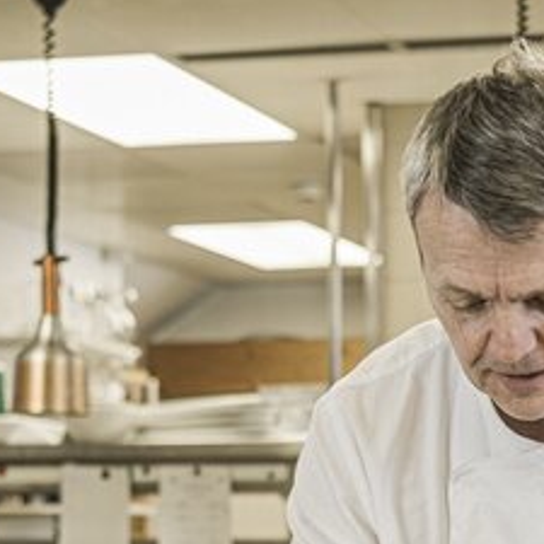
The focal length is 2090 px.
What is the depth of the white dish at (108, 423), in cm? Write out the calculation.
Edges: (70, 423), (138, 423)
True span ≈ 16.6 cm
Span in the image = 138 - 70 = 68 px
Distance from the camera = focal length * true span / span in the image = 2090 * 16.6 / 68 = 510.2 cm
